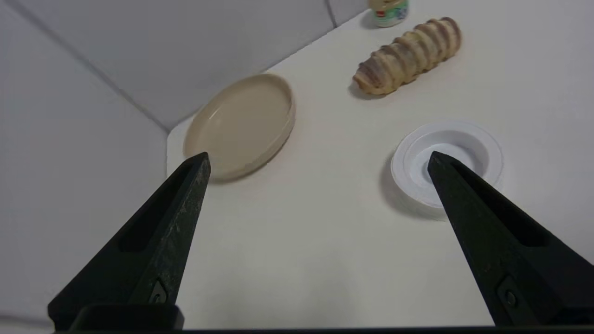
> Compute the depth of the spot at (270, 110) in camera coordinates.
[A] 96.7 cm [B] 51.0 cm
[B]
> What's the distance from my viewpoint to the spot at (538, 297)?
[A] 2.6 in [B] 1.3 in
[A]
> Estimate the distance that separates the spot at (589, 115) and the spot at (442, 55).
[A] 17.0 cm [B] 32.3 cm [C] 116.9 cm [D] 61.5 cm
[A]
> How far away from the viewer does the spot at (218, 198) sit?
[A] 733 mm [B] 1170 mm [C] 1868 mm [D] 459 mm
[D]
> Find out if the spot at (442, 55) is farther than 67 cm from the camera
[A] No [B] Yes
[A]
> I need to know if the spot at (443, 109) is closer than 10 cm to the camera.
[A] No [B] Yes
[A]
